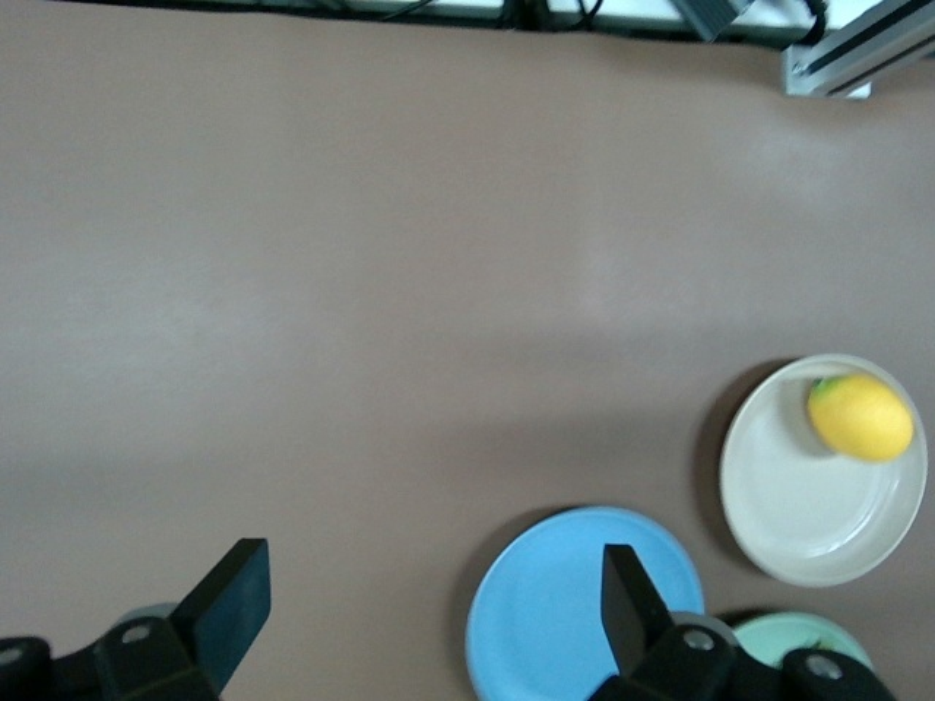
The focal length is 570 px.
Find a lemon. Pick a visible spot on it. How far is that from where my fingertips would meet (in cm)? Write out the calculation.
Where the fingertips would meet: at (436, 570), depth: about 16.4 cm
Lemon: at (861, 416), depth: about 44.2 cm
Forward = object depth - fingertip depth = 44.2 - 16.4 = 27.8 cm
Right of the fingertips: about 31.7 cm
Down from the fingertips: about -1.5 cm
Straight-line distance = sqrt(forward^2 + right^2 + down^2) = sqrt(27.8^2 + 31.7^2 + (-1.5)^2) = 42.2 cm
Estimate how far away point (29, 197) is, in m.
0.41
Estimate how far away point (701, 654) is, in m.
0.10
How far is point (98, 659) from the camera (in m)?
0.10
